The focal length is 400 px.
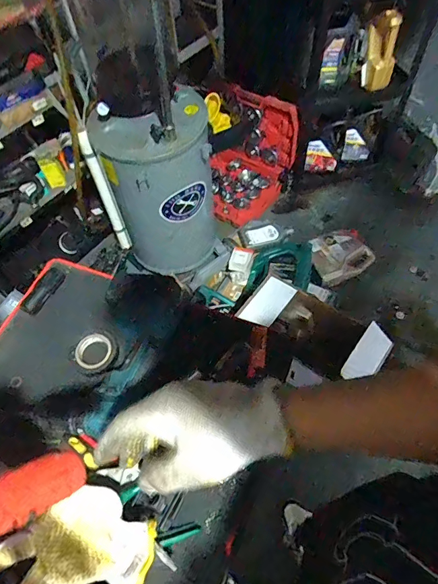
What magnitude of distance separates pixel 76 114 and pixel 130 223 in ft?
1.65

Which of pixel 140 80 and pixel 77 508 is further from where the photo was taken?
pixel 140 80

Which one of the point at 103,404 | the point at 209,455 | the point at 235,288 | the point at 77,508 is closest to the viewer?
the point at 209,455

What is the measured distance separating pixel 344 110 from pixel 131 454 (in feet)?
6.17

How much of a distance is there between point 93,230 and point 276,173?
3.183 feet

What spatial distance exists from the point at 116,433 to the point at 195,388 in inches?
3.31

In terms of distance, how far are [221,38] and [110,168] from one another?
41.37 inches

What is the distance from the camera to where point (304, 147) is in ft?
6.41

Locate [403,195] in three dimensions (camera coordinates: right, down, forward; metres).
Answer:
(0.975, -0.512, 2.145)

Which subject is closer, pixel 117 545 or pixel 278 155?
pixel 117 545

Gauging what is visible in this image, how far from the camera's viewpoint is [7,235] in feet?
5.20

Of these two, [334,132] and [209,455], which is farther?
[334,132]

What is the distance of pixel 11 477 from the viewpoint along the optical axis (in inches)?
8.86

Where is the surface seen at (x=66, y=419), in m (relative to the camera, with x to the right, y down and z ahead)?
(-0.199, 0.166, 0.517)

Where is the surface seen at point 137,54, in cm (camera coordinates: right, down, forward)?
(-21.5, -62.7, 105.0)

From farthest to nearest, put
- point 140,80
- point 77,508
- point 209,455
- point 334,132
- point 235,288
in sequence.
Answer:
point 334,132, point 235,288, point 140,80, point 77,508, point 209,455

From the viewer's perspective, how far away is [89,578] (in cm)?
41.4

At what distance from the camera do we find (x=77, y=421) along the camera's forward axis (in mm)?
510

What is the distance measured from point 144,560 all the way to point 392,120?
2.12 metres

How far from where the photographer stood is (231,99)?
1914 millimetres

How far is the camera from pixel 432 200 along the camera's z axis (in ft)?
6.95

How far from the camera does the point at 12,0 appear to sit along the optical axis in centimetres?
121.3

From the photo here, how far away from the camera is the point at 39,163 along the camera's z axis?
1544mm
